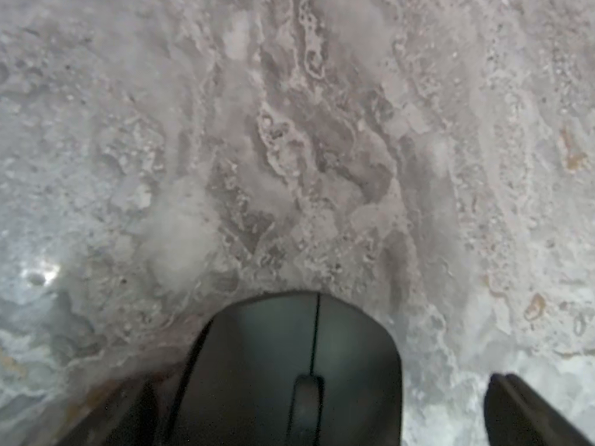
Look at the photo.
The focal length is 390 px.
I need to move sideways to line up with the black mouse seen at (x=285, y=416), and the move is 0.8cm to the left.
